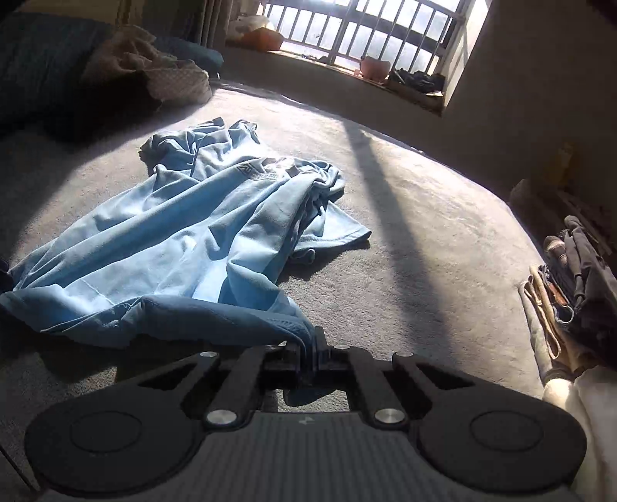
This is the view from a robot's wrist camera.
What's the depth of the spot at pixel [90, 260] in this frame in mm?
229 mm.
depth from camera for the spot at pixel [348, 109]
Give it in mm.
1497 mm.
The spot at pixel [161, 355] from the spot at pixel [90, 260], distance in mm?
129 mm.
